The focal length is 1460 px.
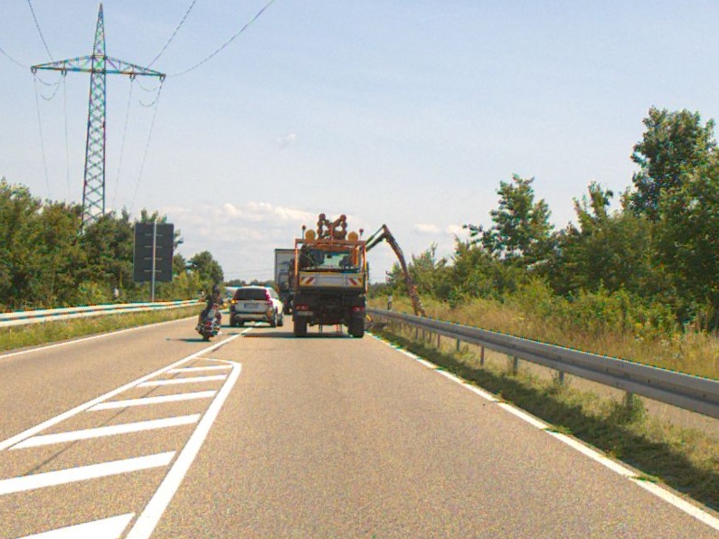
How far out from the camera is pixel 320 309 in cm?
4609

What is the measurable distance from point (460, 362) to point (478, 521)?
1909 cm

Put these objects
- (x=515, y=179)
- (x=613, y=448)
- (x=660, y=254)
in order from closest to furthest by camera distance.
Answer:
(x=613, y=448)
(x=660, y=254)
(x=515, y=179)

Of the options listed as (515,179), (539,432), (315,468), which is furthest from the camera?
(515,179)

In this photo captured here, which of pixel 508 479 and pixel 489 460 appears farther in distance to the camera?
pixel 489 460

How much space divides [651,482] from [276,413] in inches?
264

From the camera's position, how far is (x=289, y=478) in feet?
38.1

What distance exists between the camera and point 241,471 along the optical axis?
12.0m

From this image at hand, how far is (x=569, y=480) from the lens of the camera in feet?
38.5

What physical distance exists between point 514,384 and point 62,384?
22.1 ft

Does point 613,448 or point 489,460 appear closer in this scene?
point 489,460

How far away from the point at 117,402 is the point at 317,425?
152 inches

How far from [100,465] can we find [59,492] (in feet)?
5.19

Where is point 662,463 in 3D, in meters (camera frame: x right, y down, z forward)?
(2.63, 1.61, 12.84)

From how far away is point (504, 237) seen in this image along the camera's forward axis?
228ft

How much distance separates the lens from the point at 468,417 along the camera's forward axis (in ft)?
57.2

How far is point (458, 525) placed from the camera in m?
9.59

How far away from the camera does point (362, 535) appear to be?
29.4 feet

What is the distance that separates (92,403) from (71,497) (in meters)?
8.23

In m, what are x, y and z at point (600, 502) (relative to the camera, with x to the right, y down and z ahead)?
(1.74, 1.60, 10.61)

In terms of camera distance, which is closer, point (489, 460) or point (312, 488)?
point (312, 488)

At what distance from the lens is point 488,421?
55.4 ft

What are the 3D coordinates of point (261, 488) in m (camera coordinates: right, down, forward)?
(-0.74, 1.59, 11.04)
